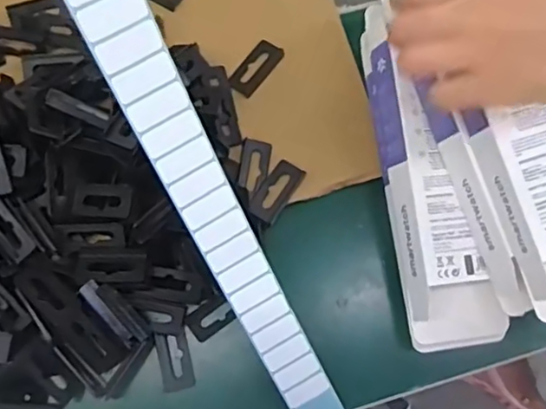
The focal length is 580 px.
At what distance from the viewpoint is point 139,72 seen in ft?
0.91

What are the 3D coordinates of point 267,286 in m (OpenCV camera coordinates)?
(-0.004, 0.052, 0.368)

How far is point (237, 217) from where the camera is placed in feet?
1.12

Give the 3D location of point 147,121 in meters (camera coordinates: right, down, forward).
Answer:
(-0.063, -0.042, 0.293)

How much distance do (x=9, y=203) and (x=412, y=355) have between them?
1.002 ft

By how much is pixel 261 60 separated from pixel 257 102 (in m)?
0.04

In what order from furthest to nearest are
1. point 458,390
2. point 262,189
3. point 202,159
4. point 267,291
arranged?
point 458,390
point 262,189
point 267,291
point 202,159

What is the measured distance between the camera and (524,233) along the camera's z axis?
1.127 feet

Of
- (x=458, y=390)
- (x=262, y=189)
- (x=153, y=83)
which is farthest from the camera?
(x=458, y=390)

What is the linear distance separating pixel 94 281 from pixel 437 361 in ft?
0.82

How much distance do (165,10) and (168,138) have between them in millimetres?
206

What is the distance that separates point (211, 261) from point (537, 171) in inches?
7.82

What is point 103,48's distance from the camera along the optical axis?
26.5 centimetres

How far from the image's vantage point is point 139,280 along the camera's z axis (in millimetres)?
400

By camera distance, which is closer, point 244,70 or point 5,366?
point 5,366

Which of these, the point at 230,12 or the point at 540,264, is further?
the point at 230,12

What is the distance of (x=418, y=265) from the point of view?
388 millimetres

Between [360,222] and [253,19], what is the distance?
18.3cm

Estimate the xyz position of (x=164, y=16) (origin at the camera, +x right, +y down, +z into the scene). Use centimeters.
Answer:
(-8.7, -15.0, 46.7)

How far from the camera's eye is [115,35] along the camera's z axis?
26.4cm

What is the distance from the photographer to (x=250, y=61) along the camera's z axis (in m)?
0.46

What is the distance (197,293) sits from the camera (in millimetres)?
426
